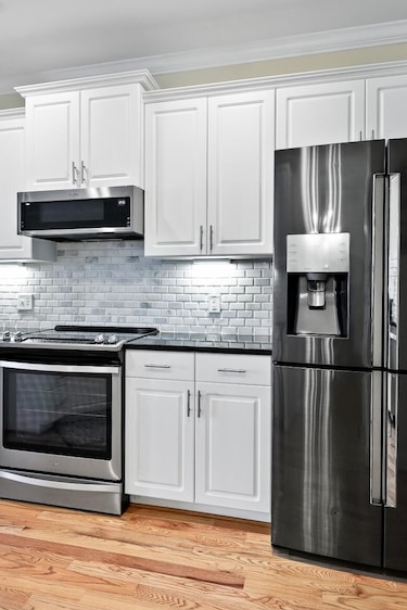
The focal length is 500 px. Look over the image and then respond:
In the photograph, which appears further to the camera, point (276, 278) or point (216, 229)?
point (216, 229)

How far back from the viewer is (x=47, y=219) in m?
3.08

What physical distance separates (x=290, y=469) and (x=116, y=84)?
2436 millimetres

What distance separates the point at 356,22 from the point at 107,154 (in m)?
1.67

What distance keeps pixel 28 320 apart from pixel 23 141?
1.29m

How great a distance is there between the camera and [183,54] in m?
3.27

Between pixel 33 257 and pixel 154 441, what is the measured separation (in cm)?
151

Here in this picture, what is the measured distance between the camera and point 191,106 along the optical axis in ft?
9.76

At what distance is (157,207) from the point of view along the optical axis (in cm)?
305

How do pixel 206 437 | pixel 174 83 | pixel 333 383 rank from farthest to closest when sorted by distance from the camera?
pixel 174 83, pixel 206 437, pixel 333 383

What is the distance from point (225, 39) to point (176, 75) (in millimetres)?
407

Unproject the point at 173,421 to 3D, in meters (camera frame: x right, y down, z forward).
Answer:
(-0.17, 0.64, 2.78)

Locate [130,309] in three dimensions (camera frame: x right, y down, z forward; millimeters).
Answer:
(-514, 30, 3469)

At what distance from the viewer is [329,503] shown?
2.34 meters

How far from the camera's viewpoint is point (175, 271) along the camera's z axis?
3.38 m

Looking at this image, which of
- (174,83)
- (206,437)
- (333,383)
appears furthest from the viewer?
(174,83)

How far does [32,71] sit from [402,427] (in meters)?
3.33

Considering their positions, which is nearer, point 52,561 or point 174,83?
point 52,561

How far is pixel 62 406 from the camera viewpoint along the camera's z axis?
2.90 m

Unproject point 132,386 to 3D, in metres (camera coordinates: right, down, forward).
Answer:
(-0.40, 0.46, 2.82)

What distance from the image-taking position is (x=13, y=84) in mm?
3638

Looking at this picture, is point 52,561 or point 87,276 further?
point 87,276

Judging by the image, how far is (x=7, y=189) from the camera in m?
3.35
